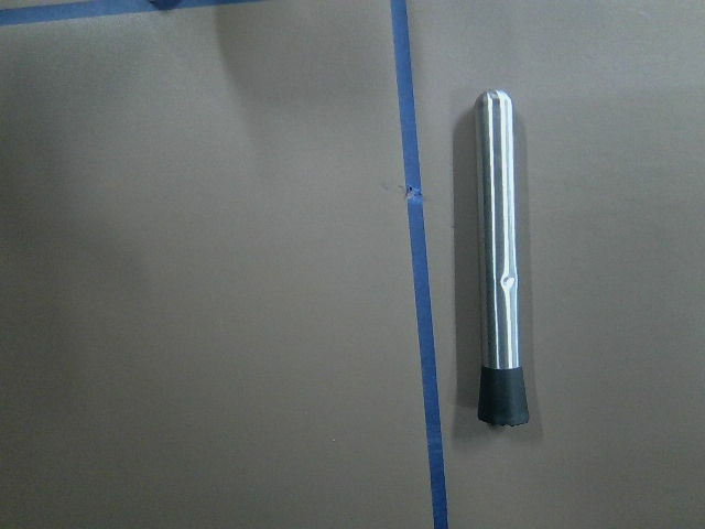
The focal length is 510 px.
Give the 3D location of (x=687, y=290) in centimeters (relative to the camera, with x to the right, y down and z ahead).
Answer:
(22.3, 1.5, 34.1)

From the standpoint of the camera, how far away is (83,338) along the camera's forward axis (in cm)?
33.3

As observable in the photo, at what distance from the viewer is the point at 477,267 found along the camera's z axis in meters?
0.337

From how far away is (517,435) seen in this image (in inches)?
13.56

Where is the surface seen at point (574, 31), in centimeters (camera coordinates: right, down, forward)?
(14.2, -15.2, 32.9)

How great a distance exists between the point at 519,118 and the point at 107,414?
1.087ft

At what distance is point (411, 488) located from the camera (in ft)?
1.131

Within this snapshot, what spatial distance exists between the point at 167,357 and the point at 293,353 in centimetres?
8.2

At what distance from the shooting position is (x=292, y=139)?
0.329 m

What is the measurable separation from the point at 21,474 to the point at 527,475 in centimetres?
33.7

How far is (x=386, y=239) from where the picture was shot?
0.334 meters

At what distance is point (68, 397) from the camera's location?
1.099 feet

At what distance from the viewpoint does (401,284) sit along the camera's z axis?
1.103 ft

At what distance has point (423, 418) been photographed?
13.47 inches

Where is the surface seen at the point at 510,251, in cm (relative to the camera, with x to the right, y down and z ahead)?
(9.8, -1.0, 32.0)

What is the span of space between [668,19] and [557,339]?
220 millimetres

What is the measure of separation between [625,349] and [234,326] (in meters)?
0.260

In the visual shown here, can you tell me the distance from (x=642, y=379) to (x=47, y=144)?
418 mm
